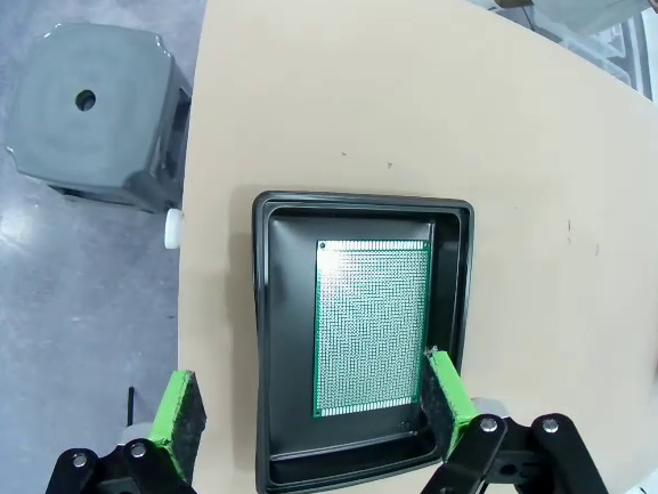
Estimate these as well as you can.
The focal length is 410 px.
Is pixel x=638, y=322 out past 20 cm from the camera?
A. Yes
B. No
A.
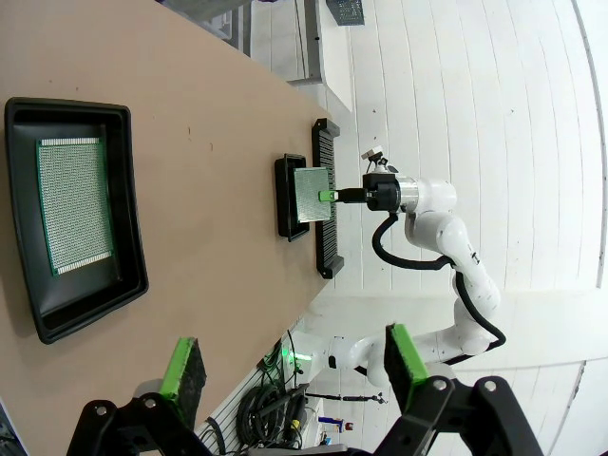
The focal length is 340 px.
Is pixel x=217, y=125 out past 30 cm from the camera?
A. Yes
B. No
A.
